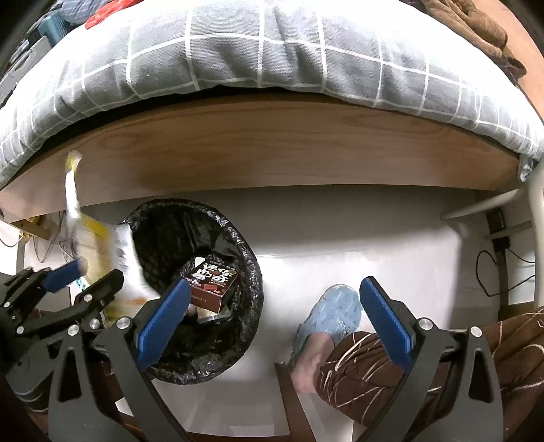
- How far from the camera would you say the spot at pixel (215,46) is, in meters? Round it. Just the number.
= 0.10
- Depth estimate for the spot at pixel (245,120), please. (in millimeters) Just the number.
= 186
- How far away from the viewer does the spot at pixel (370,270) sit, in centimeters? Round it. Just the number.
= 54
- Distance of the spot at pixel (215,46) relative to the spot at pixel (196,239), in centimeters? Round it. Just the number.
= 38
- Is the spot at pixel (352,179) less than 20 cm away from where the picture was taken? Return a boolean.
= False
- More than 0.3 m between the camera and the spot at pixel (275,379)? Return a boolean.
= True
